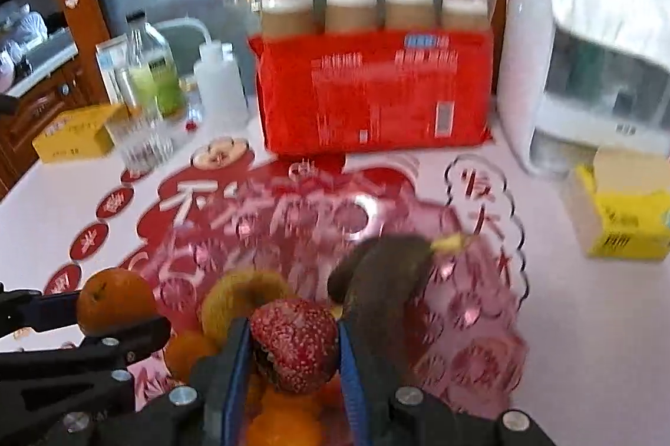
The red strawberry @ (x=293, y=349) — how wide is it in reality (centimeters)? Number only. 2.6
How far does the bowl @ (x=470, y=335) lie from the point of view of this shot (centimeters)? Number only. 21.6
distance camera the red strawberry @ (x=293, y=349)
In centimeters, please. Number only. 10.8
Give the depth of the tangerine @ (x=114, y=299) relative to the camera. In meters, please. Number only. 0.163
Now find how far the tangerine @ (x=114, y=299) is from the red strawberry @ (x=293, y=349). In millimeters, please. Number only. 105
